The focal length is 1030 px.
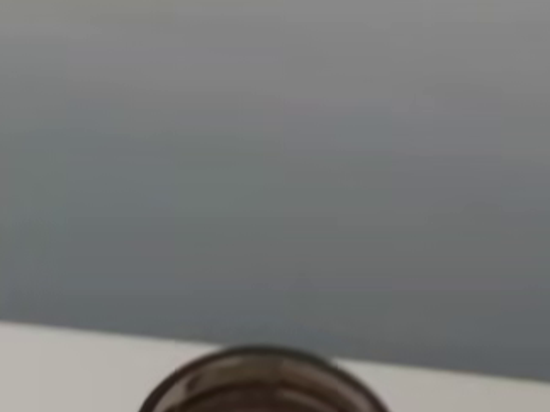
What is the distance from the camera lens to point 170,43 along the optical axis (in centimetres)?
47.2

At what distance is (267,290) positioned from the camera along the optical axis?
58.2 cm

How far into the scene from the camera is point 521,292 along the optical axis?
0.557 m

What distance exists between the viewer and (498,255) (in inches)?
21.23

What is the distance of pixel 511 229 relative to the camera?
526mm

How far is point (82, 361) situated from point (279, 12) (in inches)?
6.79

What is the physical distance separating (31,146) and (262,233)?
13.0cm

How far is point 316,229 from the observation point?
54.3cm

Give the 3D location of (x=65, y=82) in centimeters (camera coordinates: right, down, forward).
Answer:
(-10.1, -6.0, 49.3)

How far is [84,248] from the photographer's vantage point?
577 millimetres

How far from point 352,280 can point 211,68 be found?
0.502 ft

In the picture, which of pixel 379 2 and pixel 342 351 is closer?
pixel 379 2

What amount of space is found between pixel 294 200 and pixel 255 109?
61 mm

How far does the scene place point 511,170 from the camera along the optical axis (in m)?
0.500

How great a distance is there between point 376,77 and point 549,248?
13.5 centimetres

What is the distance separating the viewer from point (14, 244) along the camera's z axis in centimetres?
58.1

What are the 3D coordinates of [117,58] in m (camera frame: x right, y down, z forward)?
(-0.074, -0.070, 0.481)

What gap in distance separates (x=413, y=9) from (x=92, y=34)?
5.74 inches

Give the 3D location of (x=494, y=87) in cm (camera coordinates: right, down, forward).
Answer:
(9.6, -5.3, 46.7)
